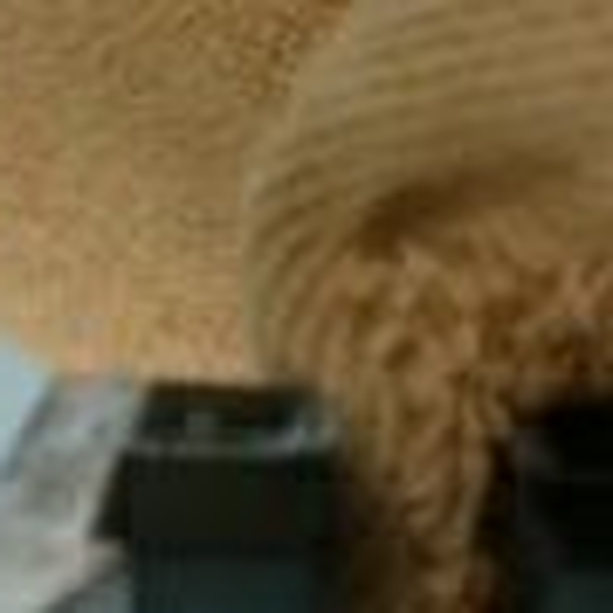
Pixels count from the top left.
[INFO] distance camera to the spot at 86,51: 6 in
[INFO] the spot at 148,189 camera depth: 6 in
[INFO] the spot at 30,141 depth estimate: 6 in
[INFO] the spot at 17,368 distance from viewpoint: 8 in
